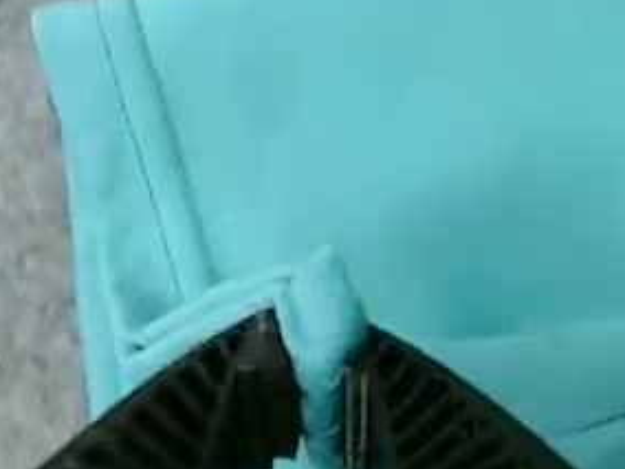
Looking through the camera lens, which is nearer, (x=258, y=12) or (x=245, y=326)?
(x=245, y=326)

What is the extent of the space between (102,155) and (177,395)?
88 mm

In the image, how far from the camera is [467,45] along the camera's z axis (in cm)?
18.1

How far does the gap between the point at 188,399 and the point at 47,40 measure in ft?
0.346

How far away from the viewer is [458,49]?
7.13 inches

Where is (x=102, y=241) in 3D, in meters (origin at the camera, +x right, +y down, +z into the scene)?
(-0.039, 0.001, 0.190)

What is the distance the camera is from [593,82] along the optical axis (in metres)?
0.173

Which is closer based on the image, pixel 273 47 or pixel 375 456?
pixel 375 456

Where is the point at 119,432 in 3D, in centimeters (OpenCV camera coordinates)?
(-2.0, 2.0, 10.6)

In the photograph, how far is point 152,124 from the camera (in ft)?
0.624

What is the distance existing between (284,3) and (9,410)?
9.3 cm

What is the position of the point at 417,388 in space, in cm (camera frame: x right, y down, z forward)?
(1.2, 1.8, 11.6)

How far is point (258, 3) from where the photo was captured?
19.0cm

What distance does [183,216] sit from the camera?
0.187 meters

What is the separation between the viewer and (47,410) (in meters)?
0.194

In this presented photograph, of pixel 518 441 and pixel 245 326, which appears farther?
pixel 245 326

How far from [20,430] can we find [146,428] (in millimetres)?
96

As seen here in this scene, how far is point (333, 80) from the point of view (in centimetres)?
18.7

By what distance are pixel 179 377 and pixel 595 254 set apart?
0.084 m

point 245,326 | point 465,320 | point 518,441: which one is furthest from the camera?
point 465,320

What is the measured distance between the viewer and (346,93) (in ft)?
0.610

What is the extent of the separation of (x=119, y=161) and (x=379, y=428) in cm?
9.7

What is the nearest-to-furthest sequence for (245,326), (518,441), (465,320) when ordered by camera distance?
(518,441), (245,326), (465,320)
